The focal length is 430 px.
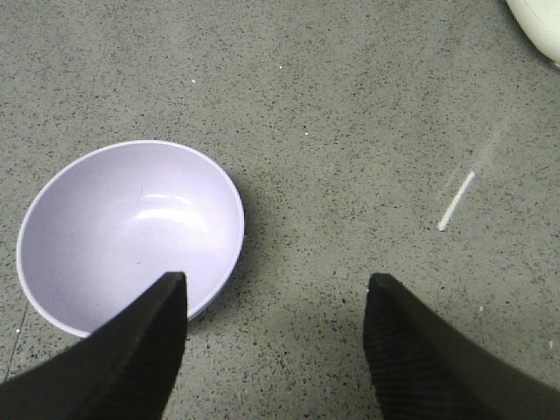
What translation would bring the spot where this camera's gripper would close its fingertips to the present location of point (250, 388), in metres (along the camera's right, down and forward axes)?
(-0.018, 0.090, 0.153)

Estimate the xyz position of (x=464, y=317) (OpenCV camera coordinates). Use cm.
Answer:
(12.6, 8.3, 30.1)

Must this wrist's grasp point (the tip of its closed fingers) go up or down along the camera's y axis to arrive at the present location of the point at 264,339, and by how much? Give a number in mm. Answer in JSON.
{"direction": "down", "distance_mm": 64}

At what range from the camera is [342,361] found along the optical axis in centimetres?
28.4

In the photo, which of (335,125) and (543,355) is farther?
(335,125)

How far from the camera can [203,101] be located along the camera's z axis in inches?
15.77

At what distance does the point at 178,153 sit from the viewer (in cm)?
30.0

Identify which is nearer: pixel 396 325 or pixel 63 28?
pixel 396 325

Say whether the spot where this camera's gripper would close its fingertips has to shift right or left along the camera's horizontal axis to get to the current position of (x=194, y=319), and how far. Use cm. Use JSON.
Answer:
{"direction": "left", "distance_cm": 5.8}

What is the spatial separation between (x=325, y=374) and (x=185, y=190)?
6.21 inches

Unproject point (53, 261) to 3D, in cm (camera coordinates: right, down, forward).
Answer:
(-14.1, 4.0, 27.3)

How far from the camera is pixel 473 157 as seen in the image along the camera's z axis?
37.4 cm

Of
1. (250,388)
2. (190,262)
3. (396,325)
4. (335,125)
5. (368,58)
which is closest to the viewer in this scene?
(396,325)

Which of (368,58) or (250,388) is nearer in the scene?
(250,388)

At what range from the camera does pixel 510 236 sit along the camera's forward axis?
334mm

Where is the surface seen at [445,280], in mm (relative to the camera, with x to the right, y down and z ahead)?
(119, 60, 314)

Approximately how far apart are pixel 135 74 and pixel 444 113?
29.2 cm

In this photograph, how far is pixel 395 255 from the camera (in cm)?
32.3

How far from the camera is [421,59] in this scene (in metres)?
0.438

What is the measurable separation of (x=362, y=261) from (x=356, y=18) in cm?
28.4

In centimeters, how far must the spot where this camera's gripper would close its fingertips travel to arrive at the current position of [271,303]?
18.7

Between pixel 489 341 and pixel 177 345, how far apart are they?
0.840 feet

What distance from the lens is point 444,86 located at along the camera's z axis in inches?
16.48

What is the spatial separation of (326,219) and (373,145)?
8.6 centimetres

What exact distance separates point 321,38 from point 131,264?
0.973ft

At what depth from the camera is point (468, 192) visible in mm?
354

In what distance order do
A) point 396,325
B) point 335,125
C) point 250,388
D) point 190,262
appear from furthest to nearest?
point 335,125 → point 190,262 → point 250,388 → point 396,325
